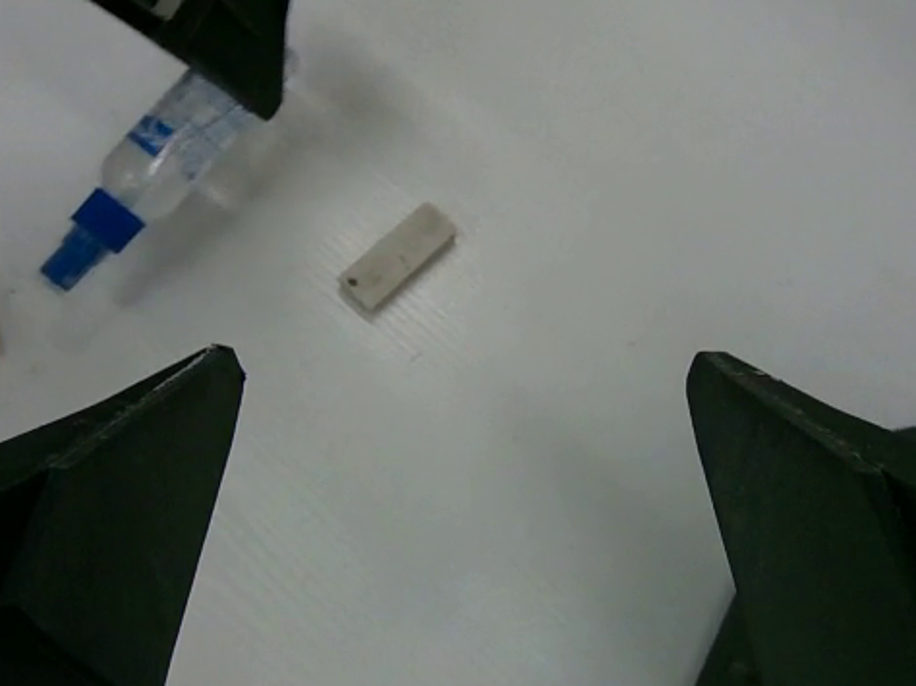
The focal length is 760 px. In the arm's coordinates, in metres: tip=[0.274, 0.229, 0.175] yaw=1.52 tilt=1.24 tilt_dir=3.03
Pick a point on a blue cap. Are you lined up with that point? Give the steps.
Blue cap: pixel (107, 225)
Where the gripper would land, going straight down: (396, 467)
Error right in the image ≈ -0.113 m
Error up in the image ≈ 0.079 m
Image right, in the arm's axes = (cos(yaw), sin(yaw)) = (cos(1.52), sin(1.52)) = (0.051, 0.999)
Image up, in the arm's axes = (-sin(yaw), cos(yaw)) = (-0.999, 0.051)
Move = error right × image right + error up × image up = -0.113 × (0.051, 0.999) + 0.079 × (-0.999, 0.051) = (-0.085, -0.109) m
Goal = tip + move = (0.274, 0.229) + (-0.085, -0.109) = (0.189, 0.120) m
Length of the move = √((-0.085)² + (-0.109)²) = 0.138 m
Lined up (within 0.02 m)? 0.138 ≥ 0.02, so no
